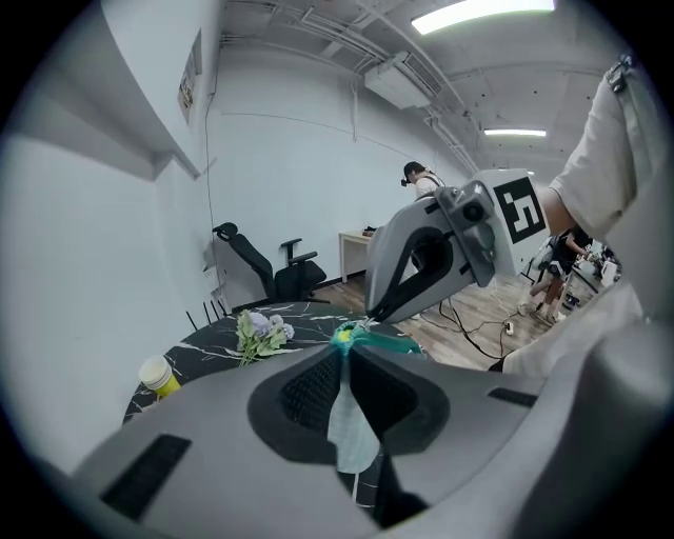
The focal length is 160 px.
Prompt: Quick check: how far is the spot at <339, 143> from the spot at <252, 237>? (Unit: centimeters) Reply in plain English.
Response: Roughly 157.0 cm.

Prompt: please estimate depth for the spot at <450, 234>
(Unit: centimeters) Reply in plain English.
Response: Roughly 12.4 cm from the viewpoint.

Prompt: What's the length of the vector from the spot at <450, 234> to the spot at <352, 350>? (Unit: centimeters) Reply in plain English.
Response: Around 12.7 cm, point to point.

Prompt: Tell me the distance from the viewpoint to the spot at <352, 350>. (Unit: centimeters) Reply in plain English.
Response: That's 10.1 cm.

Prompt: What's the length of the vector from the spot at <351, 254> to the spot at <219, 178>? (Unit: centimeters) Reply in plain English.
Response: Best guess: 187.2 cm.

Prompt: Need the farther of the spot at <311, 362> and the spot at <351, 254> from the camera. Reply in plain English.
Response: The more distant is the spot at <351, 254>.

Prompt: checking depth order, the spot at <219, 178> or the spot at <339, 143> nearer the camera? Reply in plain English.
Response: Looks like the spot at <219, 178>.

